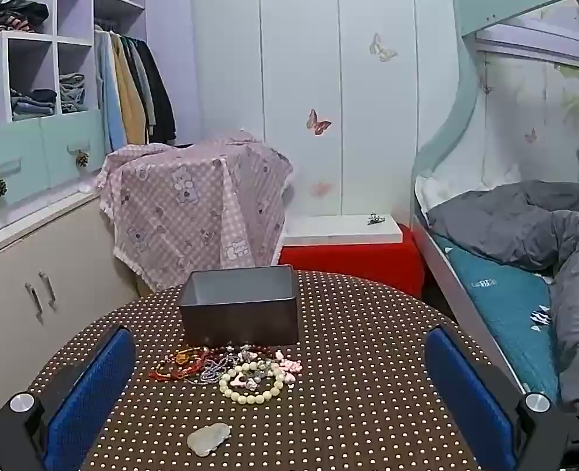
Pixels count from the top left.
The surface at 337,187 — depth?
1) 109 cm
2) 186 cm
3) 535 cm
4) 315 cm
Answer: 2
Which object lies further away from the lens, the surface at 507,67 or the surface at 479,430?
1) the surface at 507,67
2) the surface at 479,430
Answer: 1
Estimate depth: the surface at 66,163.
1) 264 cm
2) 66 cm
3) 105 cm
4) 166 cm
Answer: 3
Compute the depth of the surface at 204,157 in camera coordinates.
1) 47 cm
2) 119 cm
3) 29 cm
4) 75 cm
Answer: 2
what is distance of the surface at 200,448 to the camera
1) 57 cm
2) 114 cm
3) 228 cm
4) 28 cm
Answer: 4
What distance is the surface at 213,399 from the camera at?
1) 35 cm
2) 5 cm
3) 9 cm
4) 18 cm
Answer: 1
